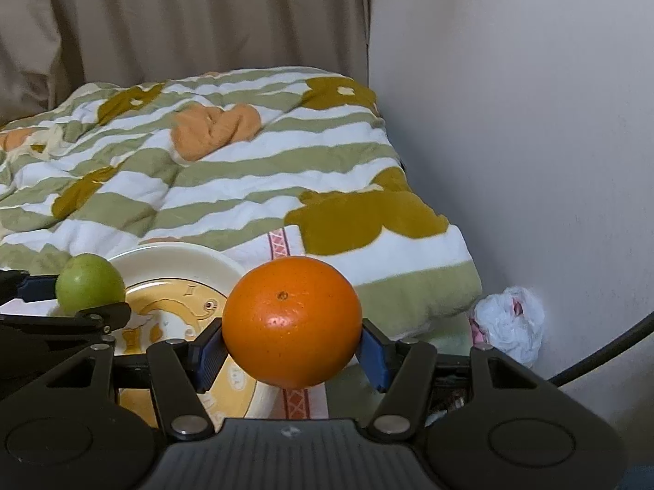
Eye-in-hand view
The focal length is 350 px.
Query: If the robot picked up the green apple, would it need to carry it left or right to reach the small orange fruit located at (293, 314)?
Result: right
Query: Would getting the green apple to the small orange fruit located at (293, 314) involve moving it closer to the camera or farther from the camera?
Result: closer
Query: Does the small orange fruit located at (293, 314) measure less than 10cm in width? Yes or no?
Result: Yes.
